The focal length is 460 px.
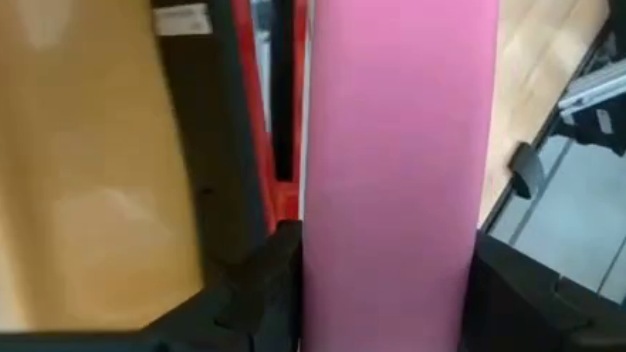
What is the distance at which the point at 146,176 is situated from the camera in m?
0.18

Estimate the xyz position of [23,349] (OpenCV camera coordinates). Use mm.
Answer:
(-22, 13, 37)

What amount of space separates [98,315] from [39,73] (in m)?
0.10

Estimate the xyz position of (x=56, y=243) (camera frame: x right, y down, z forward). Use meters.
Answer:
(-0.092, 0.024, 0.170)

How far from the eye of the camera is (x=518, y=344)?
0.07 metres

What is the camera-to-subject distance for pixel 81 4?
0.15 m

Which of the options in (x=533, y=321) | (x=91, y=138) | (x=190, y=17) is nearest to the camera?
(x=533, y=321)

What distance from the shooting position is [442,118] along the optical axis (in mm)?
77

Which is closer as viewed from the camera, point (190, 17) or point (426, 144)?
point (426, 144)

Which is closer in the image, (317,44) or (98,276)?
(317,44)

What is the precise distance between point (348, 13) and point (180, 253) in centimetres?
15.5

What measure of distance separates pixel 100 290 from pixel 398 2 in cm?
16.5

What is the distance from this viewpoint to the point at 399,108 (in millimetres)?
77

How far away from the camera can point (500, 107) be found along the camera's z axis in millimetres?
338

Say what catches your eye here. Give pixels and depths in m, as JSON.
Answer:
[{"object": "pink stapler", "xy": [396, 148], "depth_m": 0.078}]

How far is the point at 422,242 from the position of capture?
0.265 ft

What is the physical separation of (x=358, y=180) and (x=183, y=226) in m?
0.14

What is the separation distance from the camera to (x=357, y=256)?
0.269 feet
